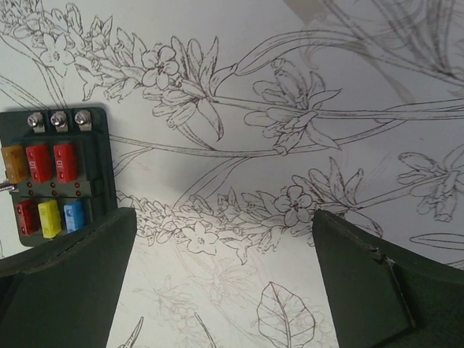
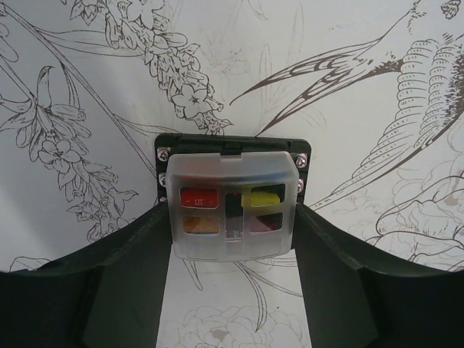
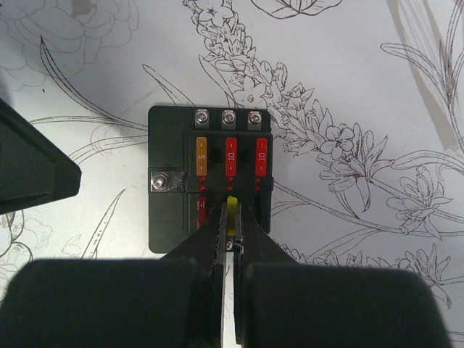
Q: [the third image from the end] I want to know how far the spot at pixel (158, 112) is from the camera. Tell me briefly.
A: Depth: 16.7 centimeters.
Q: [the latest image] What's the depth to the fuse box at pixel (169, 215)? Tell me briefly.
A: 16.5 centimeters or so.
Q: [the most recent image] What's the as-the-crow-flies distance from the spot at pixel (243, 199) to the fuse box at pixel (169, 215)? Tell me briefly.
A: approx 4.4 centimeters
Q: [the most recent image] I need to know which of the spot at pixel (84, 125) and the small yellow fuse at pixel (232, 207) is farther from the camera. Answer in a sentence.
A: The spot at pixel (84, 125) is the farther one.
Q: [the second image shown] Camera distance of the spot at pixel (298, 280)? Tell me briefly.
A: Somewhere near 20.4 centimeters.
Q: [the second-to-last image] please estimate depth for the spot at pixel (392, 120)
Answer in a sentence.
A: Its depth is about 16.0 centimeters.
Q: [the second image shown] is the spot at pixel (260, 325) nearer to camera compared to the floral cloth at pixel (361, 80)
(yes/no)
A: no
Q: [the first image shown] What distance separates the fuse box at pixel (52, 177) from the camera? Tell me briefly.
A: Estimated at 16.3 centimeters.
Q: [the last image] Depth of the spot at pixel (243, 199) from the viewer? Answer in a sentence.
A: The spot at pixel (243, 199) sits about 16.1 centimeters away.
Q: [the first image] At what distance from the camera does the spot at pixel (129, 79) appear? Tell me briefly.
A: Around 16.7 centimeters.
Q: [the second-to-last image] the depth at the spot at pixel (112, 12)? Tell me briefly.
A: About 14.5 centimeters from the camera.
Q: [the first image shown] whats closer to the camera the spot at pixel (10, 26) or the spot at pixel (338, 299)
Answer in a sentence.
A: The spot at pixel (338, 299) is nearer.
